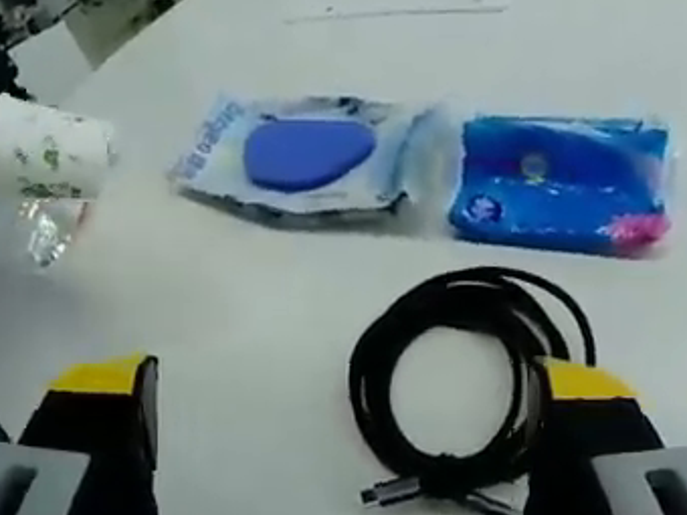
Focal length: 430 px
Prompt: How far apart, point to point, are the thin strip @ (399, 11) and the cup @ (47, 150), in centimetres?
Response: 41.5 cm

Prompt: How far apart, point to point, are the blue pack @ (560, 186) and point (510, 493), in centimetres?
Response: 17.1 cm

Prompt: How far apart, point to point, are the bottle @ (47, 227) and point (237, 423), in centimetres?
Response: 27.1 cm

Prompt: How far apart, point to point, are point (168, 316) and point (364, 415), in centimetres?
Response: 15.0 cm

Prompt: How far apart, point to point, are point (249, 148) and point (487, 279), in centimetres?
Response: 21.9 cm

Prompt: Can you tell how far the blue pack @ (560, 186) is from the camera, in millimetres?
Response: 229 mm

